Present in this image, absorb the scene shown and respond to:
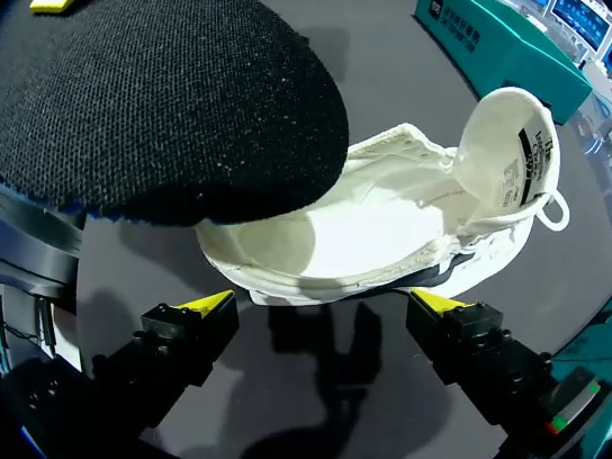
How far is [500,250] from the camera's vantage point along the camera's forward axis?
5.72 inches

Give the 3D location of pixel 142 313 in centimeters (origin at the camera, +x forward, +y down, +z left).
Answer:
(19.9, 9.2, 17.4)

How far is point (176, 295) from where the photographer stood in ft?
0.670

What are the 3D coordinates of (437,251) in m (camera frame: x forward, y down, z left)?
(0.096, 0.011, -0.059)

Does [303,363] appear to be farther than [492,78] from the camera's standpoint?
No

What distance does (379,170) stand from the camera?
5.52 inches

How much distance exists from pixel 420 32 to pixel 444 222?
1.533 feet

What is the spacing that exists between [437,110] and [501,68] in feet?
0.461

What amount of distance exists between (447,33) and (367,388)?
579 mm

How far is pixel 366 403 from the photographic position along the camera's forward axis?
0.164 meters

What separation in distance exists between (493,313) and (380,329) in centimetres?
13.7

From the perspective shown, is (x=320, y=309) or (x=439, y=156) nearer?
(x=439, y=156)

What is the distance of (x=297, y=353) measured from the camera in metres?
0.184

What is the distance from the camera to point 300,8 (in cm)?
39.4

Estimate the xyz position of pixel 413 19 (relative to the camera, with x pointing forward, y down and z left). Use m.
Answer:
(0.369, -0.511, -0.256)

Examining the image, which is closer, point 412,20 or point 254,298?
point 254,298

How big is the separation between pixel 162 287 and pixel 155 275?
0.016 metres

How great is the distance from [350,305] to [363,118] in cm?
20.9

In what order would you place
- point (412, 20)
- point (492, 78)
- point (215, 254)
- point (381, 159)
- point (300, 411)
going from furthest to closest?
point (412, 20) > point (492, 78) > point (300, 411) > point (381, 159) > point (215, 254)

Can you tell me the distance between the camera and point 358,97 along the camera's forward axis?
0.886 feet

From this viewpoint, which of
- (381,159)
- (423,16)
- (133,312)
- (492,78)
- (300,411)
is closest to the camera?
(381,159)

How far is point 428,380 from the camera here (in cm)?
16.5

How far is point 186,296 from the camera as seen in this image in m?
0.204
